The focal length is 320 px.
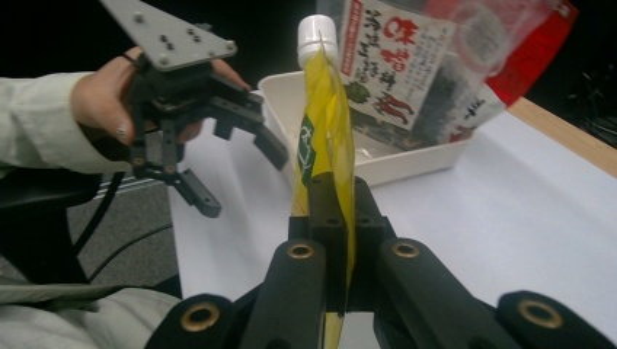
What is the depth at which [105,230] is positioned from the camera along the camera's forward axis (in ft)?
3.628

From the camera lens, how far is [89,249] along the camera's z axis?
1056 mm

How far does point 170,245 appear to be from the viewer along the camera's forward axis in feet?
3.542

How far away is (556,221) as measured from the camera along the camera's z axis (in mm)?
334

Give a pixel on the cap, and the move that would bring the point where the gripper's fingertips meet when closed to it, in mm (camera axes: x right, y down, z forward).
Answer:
(317, 34), offset (-4, -72, 34)

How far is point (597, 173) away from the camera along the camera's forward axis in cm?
38.8

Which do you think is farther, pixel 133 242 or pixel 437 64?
pixel 133 242

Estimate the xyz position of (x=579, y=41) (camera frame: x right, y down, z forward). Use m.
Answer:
(1.132, -0.554, 1.309)

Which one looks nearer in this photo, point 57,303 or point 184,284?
point 184,284

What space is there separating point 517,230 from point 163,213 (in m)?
1.128

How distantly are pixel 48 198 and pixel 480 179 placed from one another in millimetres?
487

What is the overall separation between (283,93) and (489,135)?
0.294 meters

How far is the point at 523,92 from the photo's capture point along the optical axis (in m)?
0.284

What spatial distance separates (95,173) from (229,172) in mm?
150

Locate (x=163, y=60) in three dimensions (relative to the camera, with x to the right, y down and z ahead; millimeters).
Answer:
(-100, -79, 219)

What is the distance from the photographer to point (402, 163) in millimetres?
348

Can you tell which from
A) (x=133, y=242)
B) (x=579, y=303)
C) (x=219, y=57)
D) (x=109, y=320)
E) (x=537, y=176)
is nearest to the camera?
(x=219, y=57)

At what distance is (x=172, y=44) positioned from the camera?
0.224 metres

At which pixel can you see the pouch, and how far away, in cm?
(325, 137), 10.4 cm
